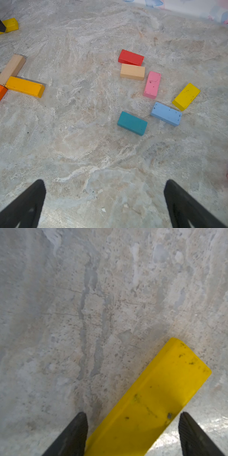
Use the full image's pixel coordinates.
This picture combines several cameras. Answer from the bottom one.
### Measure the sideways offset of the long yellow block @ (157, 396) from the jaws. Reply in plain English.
Maybe 1.3 cm to the right.

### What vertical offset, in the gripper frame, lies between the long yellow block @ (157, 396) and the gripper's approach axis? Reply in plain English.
About 1.8 cm up.

